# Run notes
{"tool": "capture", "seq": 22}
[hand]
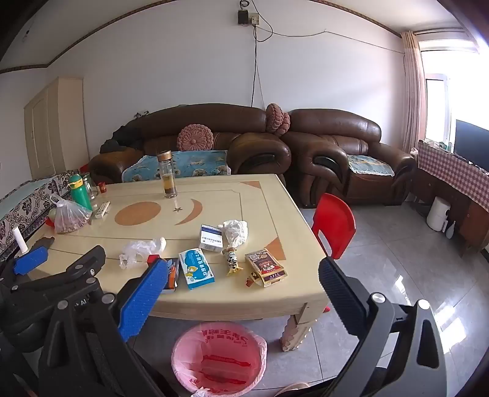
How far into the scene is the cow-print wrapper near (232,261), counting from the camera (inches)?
Depth: 16.7in.

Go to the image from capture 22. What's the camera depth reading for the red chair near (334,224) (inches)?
It's about 27.3in away.

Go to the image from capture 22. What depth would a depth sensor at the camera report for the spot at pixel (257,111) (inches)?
I'd say 73.1in.

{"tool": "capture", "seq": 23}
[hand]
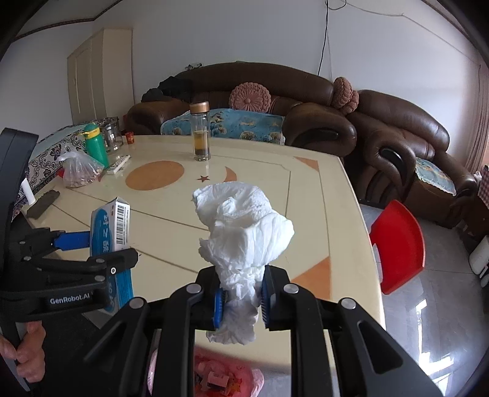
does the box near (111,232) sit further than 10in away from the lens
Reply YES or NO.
NO.

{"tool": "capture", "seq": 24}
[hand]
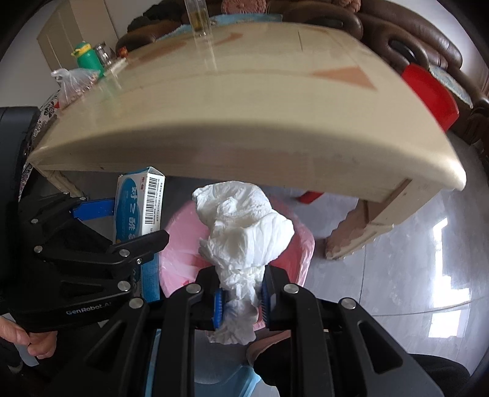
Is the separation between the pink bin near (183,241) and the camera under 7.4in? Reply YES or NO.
NO.

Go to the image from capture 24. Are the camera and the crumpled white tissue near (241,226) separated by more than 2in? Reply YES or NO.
YES.

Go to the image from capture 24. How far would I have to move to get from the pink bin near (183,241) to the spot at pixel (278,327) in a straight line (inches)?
Straight line: 12.9in.

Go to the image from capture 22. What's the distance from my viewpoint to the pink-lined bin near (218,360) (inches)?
Approximately 20.6in.

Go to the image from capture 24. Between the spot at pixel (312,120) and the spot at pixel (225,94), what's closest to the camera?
The spot at pixel (312,120) is closer to the camera.

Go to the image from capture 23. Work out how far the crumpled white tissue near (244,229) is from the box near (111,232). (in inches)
approx 5.1in

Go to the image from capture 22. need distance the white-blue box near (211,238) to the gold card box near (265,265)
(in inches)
Estimated: 6.7in.

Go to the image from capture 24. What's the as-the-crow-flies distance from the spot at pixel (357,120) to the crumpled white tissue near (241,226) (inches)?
About 5.8in apart.

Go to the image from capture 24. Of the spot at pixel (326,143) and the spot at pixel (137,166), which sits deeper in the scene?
The spot at pixel (137,166) is the more distant one.

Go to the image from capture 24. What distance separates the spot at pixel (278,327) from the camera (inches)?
Around 2.6in.

